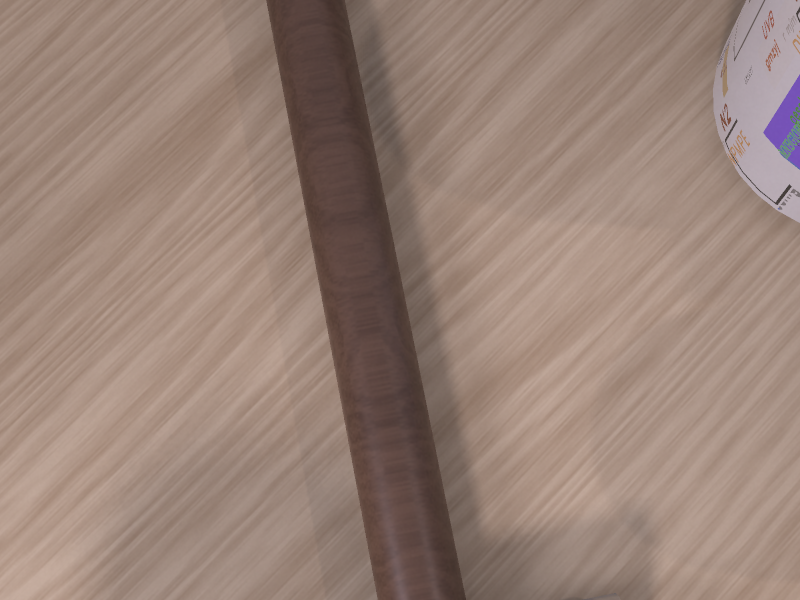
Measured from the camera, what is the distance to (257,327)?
422 mm

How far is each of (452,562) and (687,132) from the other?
0.159 m

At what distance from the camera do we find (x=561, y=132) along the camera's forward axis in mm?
435

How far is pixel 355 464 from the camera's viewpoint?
1.287 feet

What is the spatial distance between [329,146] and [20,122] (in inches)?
4.29

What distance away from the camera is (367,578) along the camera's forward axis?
0.401 metres

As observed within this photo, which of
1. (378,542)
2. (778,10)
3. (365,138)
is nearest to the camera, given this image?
(778,10)

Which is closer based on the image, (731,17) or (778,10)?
(778,10)

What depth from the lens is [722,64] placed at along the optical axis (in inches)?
16.51

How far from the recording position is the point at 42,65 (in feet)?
1.465

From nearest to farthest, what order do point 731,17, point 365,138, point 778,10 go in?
point 778,10
point 365,138
point 731,17

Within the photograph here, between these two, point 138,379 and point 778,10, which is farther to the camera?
point 138,379

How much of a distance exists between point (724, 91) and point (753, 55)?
0.036 m

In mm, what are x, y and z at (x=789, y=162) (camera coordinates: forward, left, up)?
(390, -113, 40)

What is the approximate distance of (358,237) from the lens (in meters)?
0.402

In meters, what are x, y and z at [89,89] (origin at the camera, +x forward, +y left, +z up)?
(0.444, 0.103, 0.070)

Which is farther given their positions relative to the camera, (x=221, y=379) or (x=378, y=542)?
(x=221, y=379)

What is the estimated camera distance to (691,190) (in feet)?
1.408

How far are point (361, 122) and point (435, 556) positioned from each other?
0.442 feet

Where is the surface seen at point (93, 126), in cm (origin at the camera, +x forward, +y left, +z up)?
(44.0, 10.1, 5.7)

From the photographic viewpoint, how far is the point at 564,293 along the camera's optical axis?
0.422 metres

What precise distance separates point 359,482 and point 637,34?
0.576 ft

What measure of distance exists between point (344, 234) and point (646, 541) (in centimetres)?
12.9
